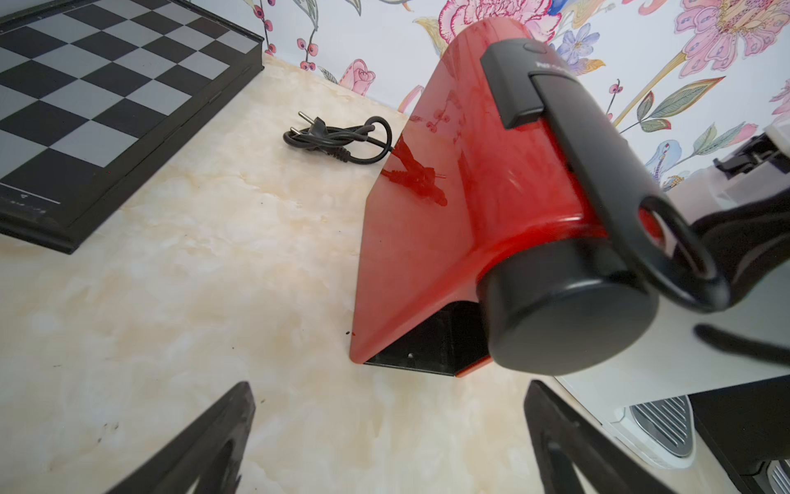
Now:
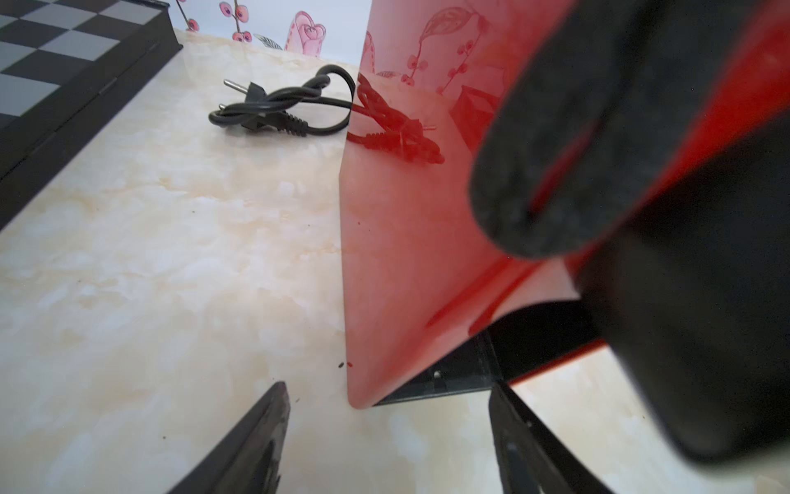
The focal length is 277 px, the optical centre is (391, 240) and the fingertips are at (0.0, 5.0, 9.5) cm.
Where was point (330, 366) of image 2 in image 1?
[340, 331]
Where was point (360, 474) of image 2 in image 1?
[350, 403]
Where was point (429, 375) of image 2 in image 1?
[405, 354]
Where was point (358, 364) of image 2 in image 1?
[359, 334]
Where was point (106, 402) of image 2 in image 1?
[200, 317]
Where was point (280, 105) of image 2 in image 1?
[338, 143]
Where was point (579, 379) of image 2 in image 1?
[509, 385]
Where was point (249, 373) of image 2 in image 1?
[288, 322]
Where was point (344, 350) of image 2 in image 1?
[351, 324]
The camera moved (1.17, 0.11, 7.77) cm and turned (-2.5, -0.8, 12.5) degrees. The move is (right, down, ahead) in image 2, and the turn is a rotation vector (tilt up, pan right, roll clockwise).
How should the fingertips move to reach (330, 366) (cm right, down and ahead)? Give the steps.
Match in image 1: (340, 331)
Lens distortion: small
Corrected for the turn = (340, 331) rotated by (2.5, 0.8, -12.5) degrees = (364, 326)
Parallax in y = 326 - 366 = -40 px
Pixels from centre = 326 - 240 = 86 px
Depth = (focal length * move down - pixels from centre * move ahead) / parallax = (277 * 0.11 - 86 * 7.77) / (-40) = (30.47 - 668.22) / (-40) = -637.75 / (-40) = 15.9 cm
Right of the camera ~ -3.5 cm
Down from the camera ~ 6.8 cm
Offset = (right, down, depth) - fingertips = (-3.5, 6.8, 15.9) - (0.0, 5.0, 9.5) = (-3.5, 1.8, 6.4) cm
Between the fingers? no
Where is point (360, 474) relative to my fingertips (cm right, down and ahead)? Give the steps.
Match in image 1: (350, 403)
Lens distortion: small
Corrected for the turn = (350, 403) rotated by (2.5, 0.8, -12.5) degrees = (389, 391)
Parallax in y = 391 - 474 = -83 px
Pixels from centre = 391 - 240 = 151 px
Depth = (focal length * move down - pixels from centre * move ahead) / parallax = (277 * 0.11 - 151 * 7.77) / (-83) = (30.47 - 1173.27) / (-83) = -1142.8 / (-83) = 13.8 cm
Right of the camera ~ -1.5 cm
Down from the camera ~ 10.9 cm
Offset = (right, down, depth) - fingertips = (-1.5, 10.9, 13.8) - (0.0, 5.0, 9.5) = (-1.5, 5.9, 4.3) cm
Between the fingers? no
